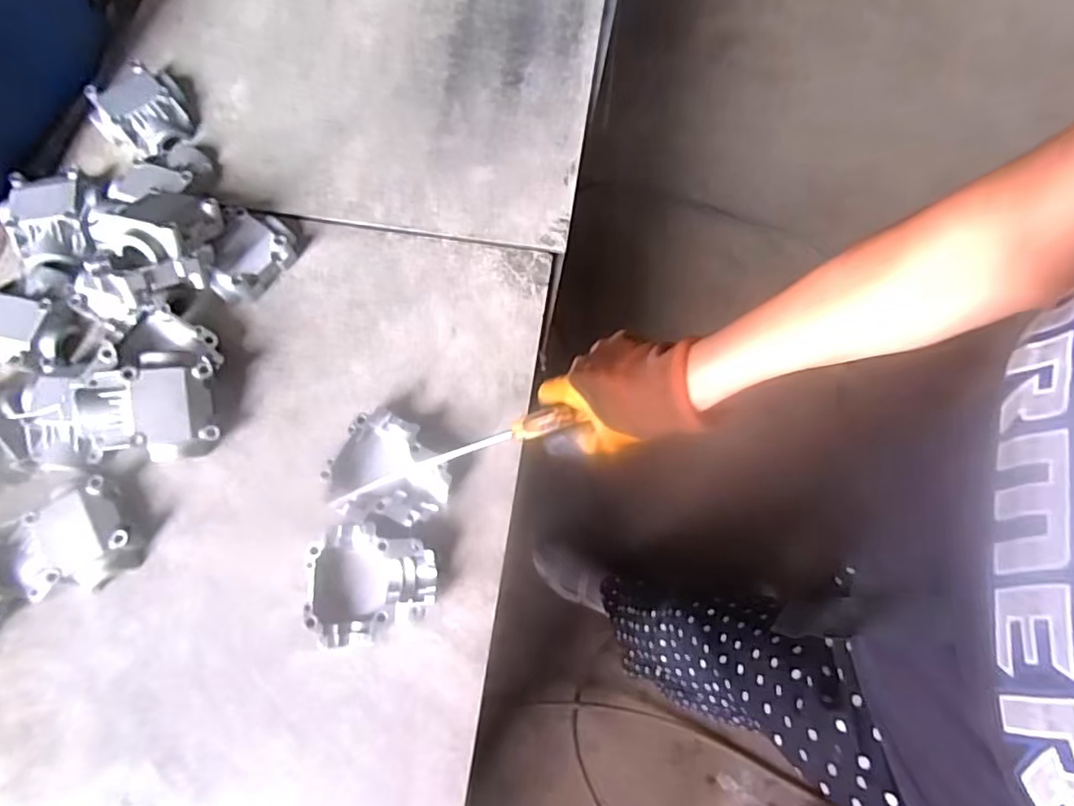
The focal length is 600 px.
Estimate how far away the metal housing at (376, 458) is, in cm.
75.2
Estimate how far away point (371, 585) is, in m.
0.685
